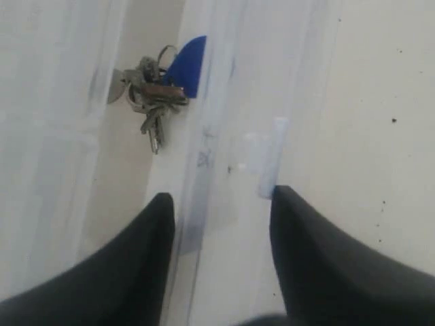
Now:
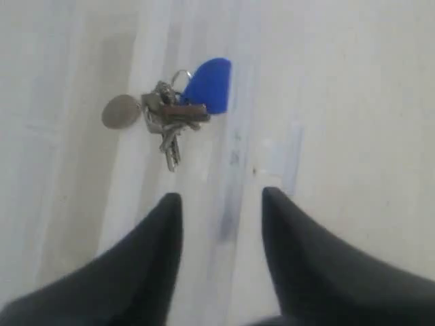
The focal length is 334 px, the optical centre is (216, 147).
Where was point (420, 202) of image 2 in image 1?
out of view
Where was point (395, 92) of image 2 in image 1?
out of view
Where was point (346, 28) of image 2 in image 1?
out of view
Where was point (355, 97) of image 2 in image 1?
out of view
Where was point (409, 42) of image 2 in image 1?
out of view
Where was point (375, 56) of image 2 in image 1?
out of view
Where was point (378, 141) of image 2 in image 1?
out of view
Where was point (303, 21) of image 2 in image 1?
out of view
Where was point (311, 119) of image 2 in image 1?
[408, 106]
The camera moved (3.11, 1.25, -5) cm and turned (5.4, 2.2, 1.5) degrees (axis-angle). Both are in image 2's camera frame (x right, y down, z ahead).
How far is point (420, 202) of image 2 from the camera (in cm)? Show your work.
Match in image 1: out of view, so can't triangulate
Estimated depth ~ 19.4 cm
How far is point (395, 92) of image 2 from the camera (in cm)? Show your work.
Match in image 1: out of view, so can't triangulate
Estimated depth ~ 21.5 cm
